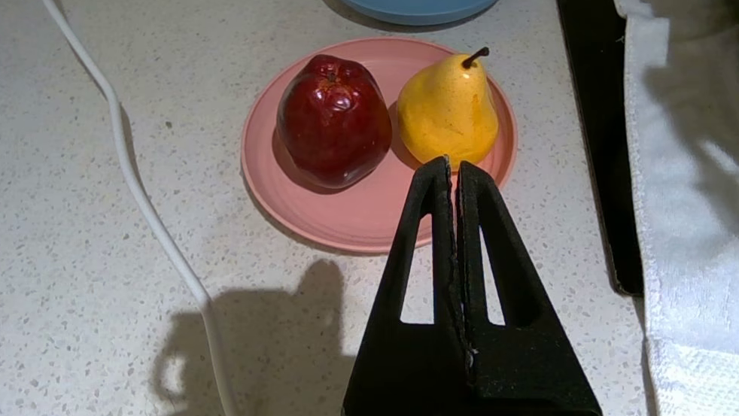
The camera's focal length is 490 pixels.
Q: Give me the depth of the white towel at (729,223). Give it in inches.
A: Close to 11.7in.
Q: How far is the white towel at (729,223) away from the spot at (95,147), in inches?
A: I get 16.9in.
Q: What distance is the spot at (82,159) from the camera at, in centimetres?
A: Around 34.3cm.
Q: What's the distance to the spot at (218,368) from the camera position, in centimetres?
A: I'd say 26.2cm.
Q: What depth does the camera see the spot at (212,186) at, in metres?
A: Maybe 0.327m.
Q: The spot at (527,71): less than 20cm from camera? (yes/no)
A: No
